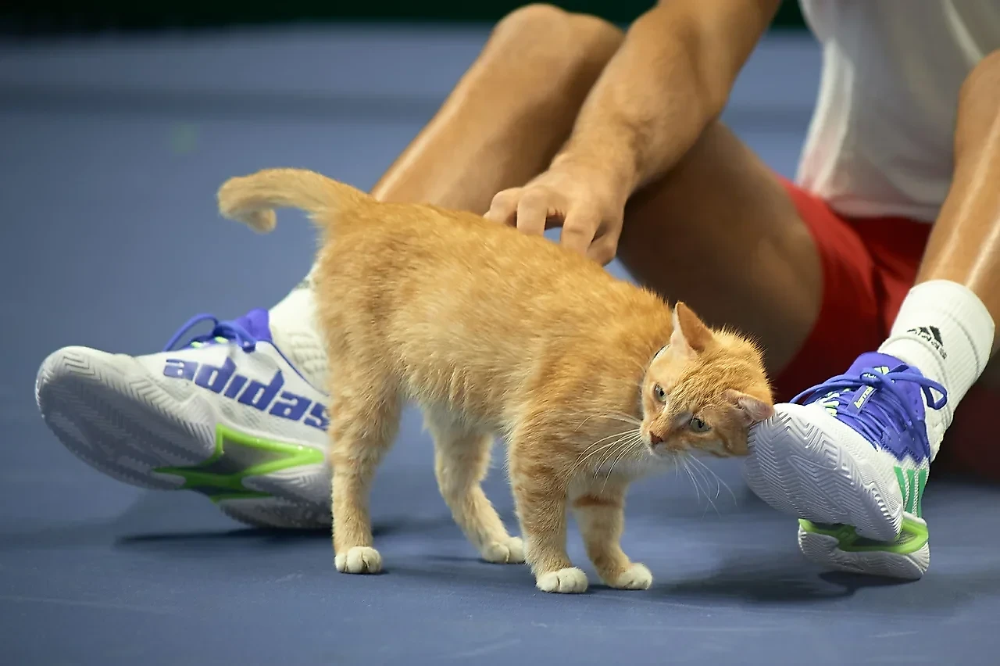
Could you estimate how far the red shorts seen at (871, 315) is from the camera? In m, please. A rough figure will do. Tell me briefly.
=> About 1.9 meters.
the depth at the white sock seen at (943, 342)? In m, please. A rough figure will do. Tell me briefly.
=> 1.6 meters, roughly.
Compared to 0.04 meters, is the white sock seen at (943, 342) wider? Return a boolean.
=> True
